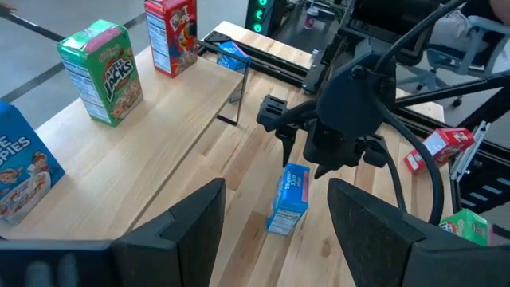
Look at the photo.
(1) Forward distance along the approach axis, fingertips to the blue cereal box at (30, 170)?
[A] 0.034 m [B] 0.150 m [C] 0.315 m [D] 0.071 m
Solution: B
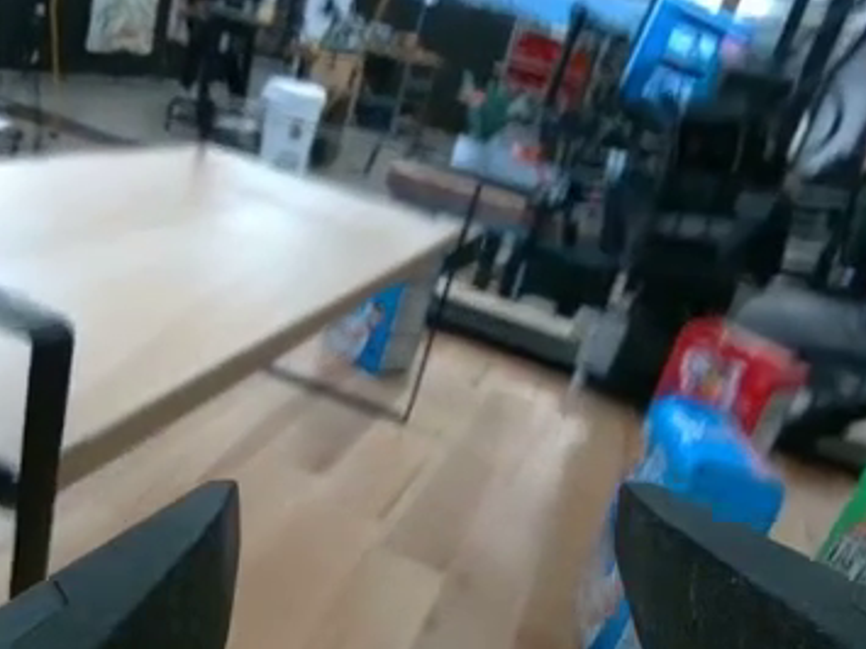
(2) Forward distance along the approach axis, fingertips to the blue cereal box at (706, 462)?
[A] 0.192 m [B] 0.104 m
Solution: A
